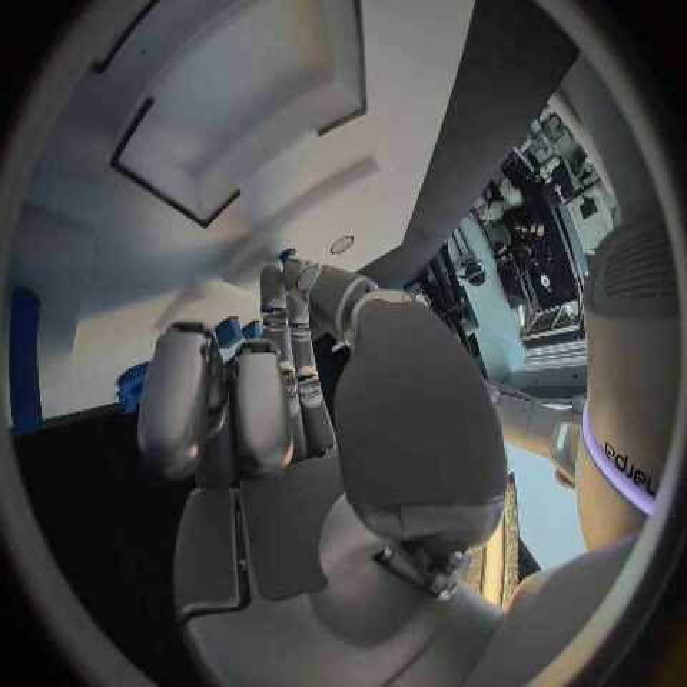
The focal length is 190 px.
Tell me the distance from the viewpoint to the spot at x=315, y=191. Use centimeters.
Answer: The distance from the camera to the spot at x=315, y=191 is 9.3 centimeters.
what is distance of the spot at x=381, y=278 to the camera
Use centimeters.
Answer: Measured from the camera, the spot at x=381, y=278 is 36.4 centimeters away.
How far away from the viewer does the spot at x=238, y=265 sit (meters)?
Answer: The spot at x=238, y=265 lies at roughly 0.112 meters from the camera.
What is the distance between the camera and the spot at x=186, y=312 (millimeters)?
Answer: Seen from the camera, the spot at x=186, y=312 lies at a depth of 114 millimeters.
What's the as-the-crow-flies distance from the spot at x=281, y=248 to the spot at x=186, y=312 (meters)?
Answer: The direct distance between the spot at x=281, y=248 and the spot at x=186, y=312 works out to 0.080 meters.
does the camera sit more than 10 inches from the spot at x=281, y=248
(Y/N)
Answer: N
